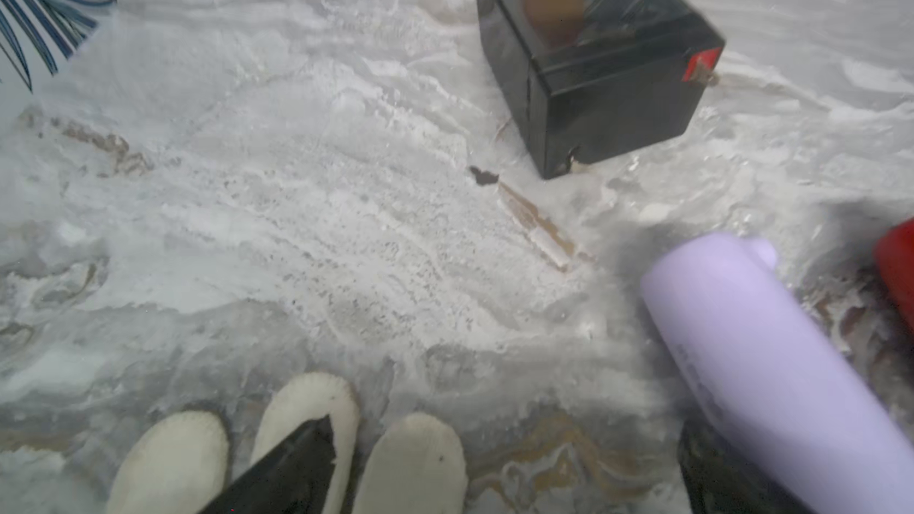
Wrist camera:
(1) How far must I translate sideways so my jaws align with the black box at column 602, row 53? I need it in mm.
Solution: right: 36 mm
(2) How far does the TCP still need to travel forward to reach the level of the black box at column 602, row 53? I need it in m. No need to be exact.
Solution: 0.09 m
